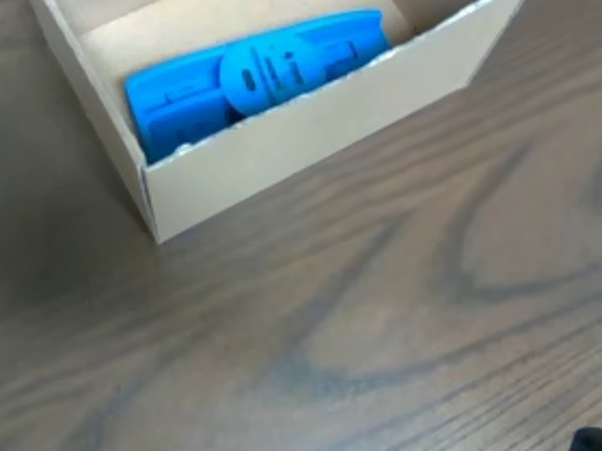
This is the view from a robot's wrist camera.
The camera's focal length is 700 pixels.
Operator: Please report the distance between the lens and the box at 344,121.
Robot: 0.336 m
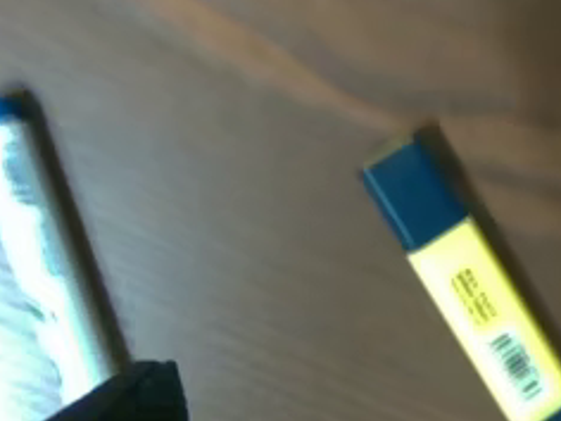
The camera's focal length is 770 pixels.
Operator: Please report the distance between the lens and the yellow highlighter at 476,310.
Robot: 0.255 m
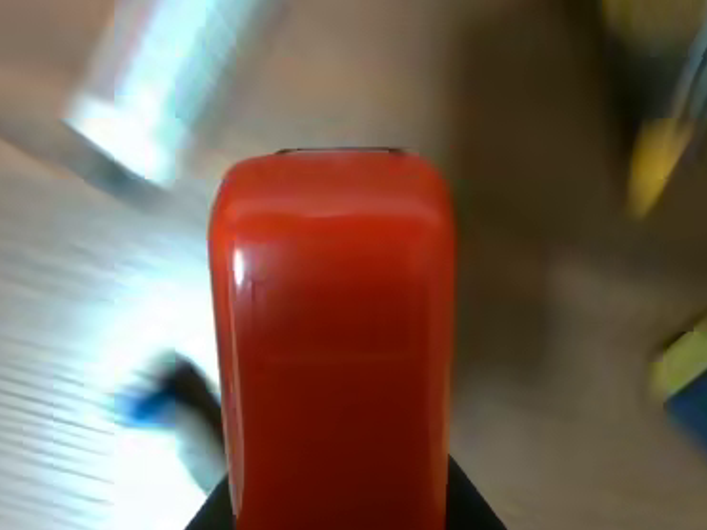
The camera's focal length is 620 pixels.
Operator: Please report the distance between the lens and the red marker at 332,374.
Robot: 0.058 m
